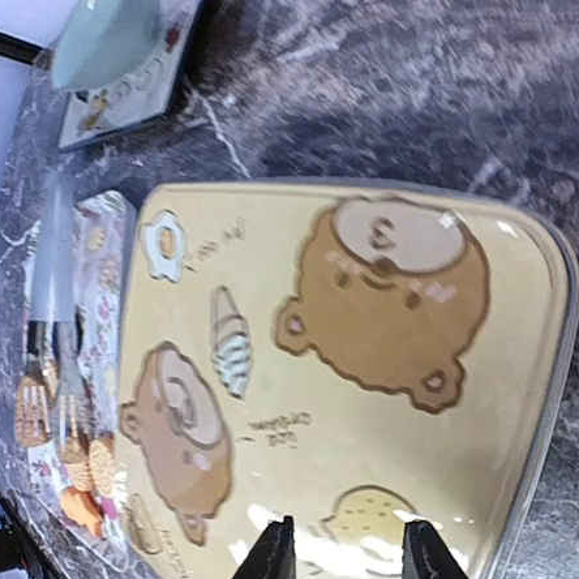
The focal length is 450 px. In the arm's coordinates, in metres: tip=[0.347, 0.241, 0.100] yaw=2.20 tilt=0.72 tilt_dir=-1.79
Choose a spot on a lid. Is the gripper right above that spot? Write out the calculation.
Lid: pixel (347, 352)
Where the gripper would land: (393, 509)
Offset right in the picture ~ -0.014 m
Offset up in the picture ~ 0.044 m
Picture right, in the arm's axes = (cos(yaw), sin(yaw)) = (cos(2.20), sin(2.20)) = (-0.589, 0.808)
Picture up, in the arm's axes = (-sin(yaw), cos(yaw)) = (-0.808, -0.589)
Move = offset right * picture right + offset up * picture up = -0.014 * (-0.589, 0.808) + 0.044 * (-0.808, -0.589) = (-0.027, -0.037) m
New position = tip + move = (0.347, 0.241) + (-0.027, -0.037) = (0.320, 0.204) m
Length of the move = sqrt((-0.027)**2 + (-0.037)**2) = 0.046 m
Lined up (within 0.02 m)? 0.046 >= 0.02, so no
